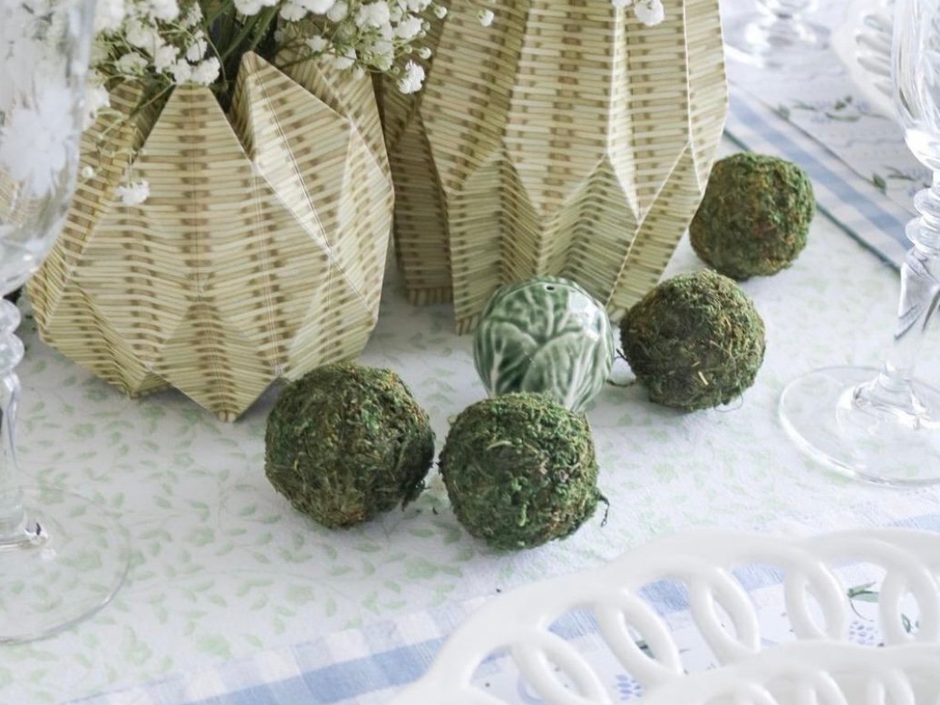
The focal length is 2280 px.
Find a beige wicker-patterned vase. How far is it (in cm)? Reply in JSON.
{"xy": [554, 139], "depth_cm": 81.2}
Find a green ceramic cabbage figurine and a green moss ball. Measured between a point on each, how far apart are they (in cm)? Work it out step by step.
Green ceramic cabbage figurine: pixel (546, 342), depth ≈ 77.0 cm
Green moss ball: pixel (348, 444), depth ≈ 73.0 cm
Gap in the image plane ≈ 7.4 cm
Depth gap = 77.0 - 73.0 = 4.0 cm
Distance = √(gap in the image plane² + depth gap²) = √(7.4² + 4.0²) = 8.4 cm
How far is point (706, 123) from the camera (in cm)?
83.2
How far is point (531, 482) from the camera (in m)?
0.720
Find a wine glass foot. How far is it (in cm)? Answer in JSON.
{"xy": [8, 573], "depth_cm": 73.9}
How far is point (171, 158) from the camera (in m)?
0.750
